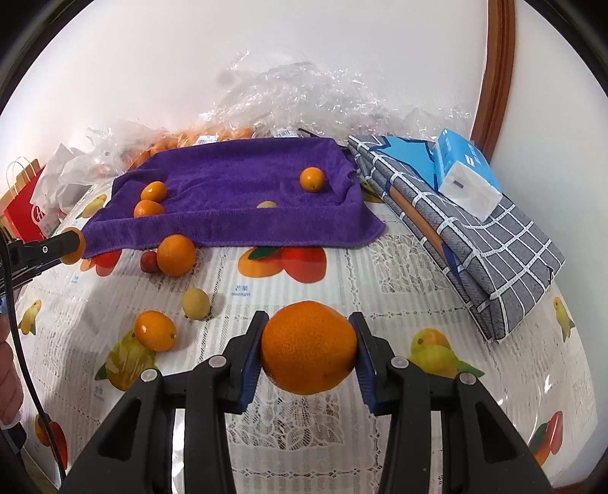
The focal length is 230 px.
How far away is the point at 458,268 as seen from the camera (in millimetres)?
189

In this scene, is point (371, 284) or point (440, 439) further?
point (371, 284)

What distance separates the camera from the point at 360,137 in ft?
1.036

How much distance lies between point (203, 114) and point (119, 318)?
1.516ft

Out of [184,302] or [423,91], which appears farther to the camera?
[423,91]

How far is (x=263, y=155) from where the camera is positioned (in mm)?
358

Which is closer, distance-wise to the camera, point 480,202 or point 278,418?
point 278,418

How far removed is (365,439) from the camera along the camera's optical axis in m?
0.115

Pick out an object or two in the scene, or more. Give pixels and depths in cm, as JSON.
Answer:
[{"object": "blue tissue pack", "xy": [466, 179], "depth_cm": 23.4}, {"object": "tablecloth", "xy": [380, 274], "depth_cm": 21.2}, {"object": "towel", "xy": [243, 182], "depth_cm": 29.8}, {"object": "pale yellow fruit", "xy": [195, 303], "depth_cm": 16.6}, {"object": "folded grey checked cloth", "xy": [475, 228], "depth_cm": 23.8}, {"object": "bigger orange", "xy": [309, 348], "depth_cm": 8.5}]

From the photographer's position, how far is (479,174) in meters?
0.223

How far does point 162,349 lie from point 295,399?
0.107 meters

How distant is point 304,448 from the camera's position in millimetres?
112

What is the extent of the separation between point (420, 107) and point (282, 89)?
0.313 meters

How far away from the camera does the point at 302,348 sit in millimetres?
85

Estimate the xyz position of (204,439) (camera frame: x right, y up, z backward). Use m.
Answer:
(-0.027, -0.047, -0.042)

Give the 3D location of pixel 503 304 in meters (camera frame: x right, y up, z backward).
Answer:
(0.168, -0.040, -0.147)

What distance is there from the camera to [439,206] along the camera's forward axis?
0.209 meters

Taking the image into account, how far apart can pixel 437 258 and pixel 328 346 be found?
184 millimetres
